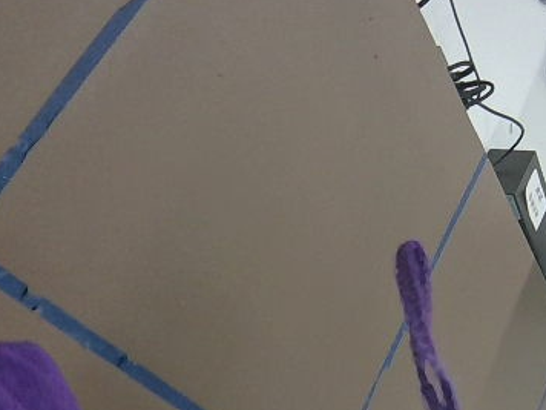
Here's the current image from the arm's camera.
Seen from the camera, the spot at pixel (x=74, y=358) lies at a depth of 17 in.
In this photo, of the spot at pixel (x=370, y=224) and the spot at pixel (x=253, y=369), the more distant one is the spot at pixel (x=370, y=224).
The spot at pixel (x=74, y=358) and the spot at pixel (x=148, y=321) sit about 2 in from each other.
